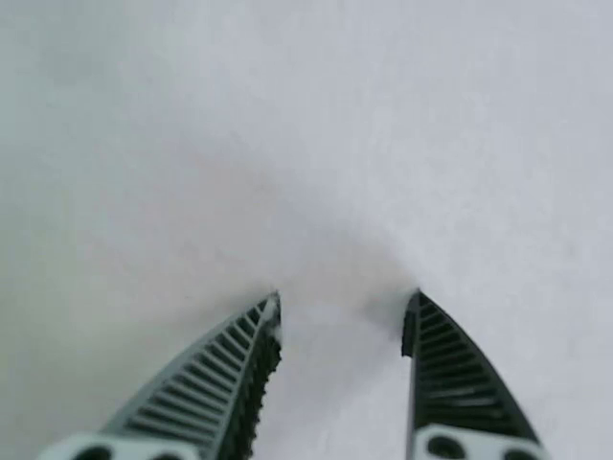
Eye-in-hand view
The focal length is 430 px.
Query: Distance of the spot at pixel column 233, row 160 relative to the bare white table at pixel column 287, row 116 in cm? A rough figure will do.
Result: ~2 centimeters
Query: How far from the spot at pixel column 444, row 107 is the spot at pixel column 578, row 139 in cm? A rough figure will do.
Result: ~4 centimeters
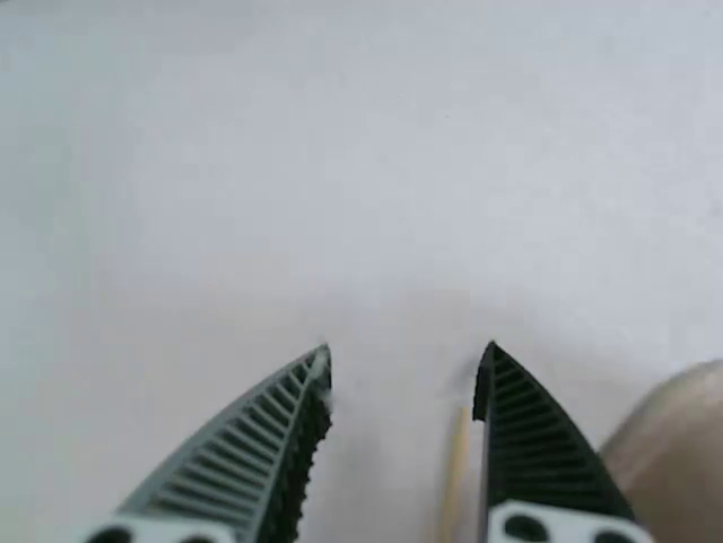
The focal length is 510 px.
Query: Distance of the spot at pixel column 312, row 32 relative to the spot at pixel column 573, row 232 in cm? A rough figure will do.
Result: ~14 centimeters
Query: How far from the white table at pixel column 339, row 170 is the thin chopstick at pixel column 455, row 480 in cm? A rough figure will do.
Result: ~12 centimeters
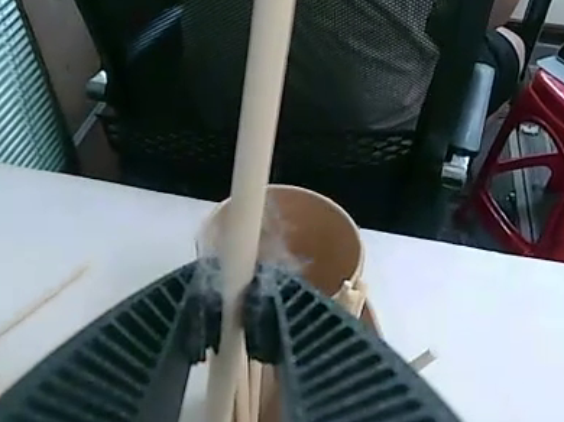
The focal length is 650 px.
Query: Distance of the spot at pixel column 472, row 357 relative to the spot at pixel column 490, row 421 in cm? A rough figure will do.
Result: ~5 centimeters
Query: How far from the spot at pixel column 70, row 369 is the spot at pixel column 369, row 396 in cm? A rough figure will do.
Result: ~4 centimeters
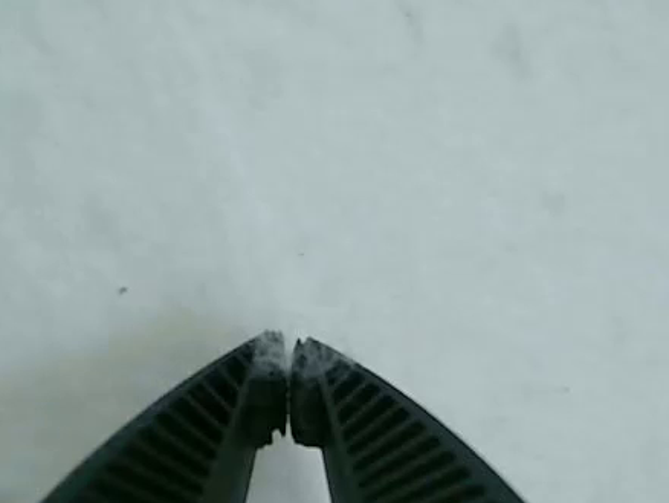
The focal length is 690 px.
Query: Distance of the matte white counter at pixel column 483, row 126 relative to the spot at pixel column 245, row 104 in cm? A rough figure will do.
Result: ~6 centimeters
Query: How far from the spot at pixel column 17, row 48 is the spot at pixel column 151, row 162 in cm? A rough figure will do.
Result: ~4 centimeters
